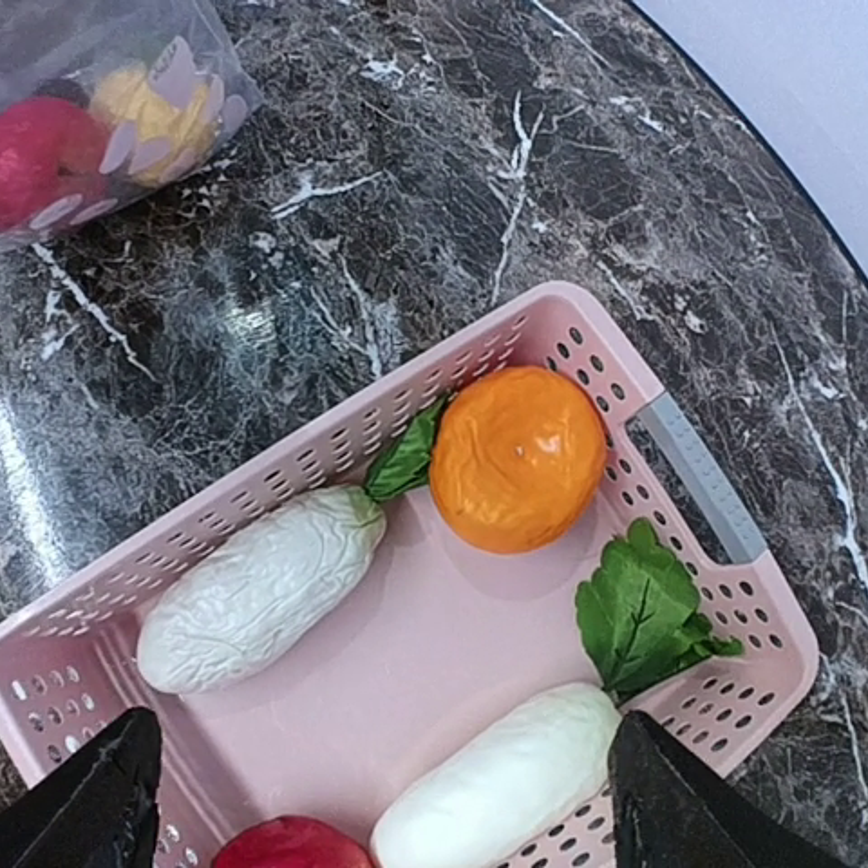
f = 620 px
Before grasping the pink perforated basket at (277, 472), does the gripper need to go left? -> yes
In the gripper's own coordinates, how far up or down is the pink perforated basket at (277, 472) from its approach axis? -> down 26 mm
